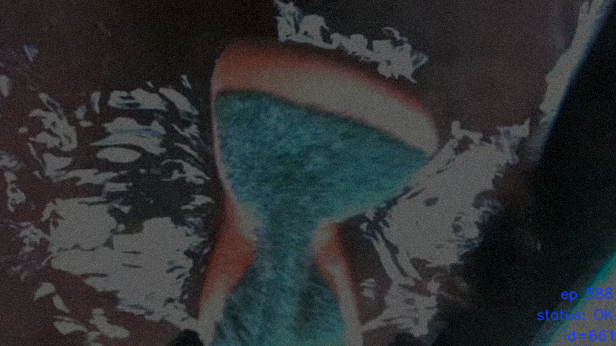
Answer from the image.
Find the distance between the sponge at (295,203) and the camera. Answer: Roughly 10.1 centimeters.
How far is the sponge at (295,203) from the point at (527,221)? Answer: Roughly 7.6 centimeters.
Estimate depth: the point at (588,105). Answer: Roughly 11.9 centimeters.
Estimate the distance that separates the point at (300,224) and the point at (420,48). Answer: Roughly 5.2 centimeters.
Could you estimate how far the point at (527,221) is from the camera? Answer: Roughly 13.7 centimeters.
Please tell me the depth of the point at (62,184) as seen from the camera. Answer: Roughly 13.0 centimeters.
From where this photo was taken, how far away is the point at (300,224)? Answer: Roughly 10.5 centimeters.
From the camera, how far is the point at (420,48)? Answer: Roughly 11.5 centimeters.
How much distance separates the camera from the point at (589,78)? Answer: Roughly 11.8 centimeters.
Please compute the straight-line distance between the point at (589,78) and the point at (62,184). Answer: Roughly 14.3 centimeters.
